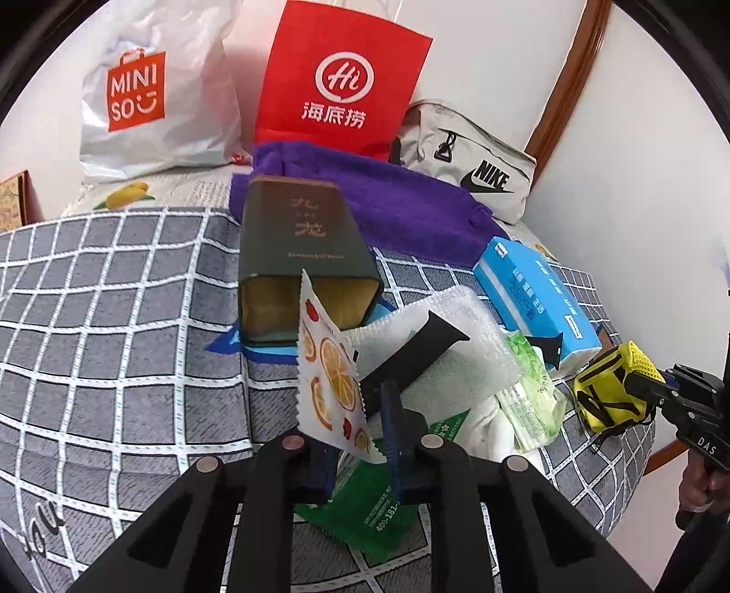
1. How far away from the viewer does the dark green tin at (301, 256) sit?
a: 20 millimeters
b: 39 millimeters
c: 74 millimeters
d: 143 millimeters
d
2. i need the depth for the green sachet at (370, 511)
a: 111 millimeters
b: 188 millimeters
a
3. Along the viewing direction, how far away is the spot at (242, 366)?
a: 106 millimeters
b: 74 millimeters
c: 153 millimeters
c
